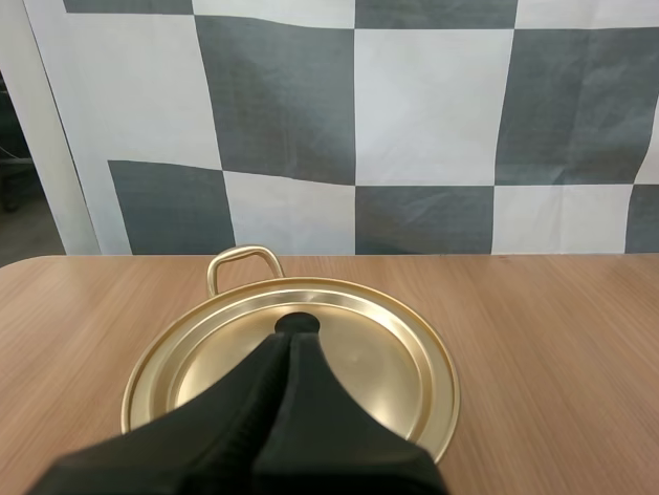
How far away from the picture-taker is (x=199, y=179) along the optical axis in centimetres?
48.6

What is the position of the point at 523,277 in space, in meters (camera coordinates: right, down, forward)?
(0.203, 0.031, 0.421)

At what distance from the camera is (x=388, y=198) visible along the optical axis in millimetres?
448

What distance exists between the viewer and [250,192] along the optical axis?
1.567ft

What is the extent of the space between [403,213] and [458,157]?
8.4cm

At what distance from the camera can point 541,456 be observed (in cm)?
24.6

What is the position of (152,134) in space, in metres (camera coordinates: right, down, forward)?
(-0.204, -0.130, 0.471)

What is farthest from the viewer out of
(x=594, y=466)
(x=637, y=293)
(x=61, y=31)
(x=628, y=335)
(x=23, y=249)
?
(x=23, y=249)

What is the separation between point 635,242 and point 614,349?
0.203m

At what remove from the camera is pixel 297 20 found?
397mm

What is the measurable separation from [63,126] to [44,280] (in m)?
0.194

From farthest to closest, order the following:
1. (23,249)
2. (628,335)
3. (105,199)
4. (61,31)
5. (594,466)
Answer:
(23,249) > (105,199) > (61,31) > (628,335) > (594,466)

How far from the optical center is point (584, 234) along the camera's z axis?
46.0cm

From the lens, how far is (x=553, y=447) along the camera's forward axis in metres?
0.251

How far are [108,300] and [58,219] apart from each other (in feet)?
0.642

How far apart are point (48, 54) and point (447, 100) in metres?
0.440

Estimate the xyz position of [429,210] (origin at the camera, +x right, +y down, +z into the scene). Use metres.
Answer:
(0.111, -0.041, 0.452)

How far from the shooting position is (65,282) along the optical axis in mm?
422

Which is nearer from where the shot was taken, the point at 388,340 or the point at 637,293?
the point at 388,340

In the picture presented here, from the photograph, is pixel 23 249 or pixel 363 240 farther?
pixel 23 249

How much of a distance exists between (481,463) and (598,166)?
0.358 m

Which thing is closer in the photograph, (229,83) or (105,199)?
(229,83)

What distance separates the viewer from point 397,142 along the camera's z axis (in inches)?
17.04
